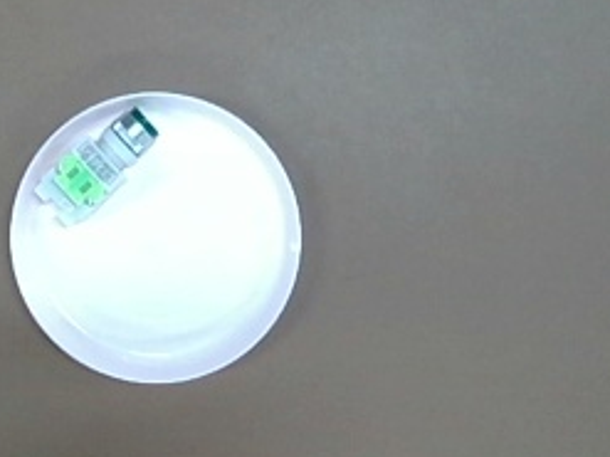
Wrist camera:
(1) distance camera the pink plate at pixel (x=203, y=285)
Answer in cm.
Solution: ~62.2 cm
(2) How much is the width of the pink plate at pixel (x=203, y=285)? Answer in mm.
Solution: ~187 mm
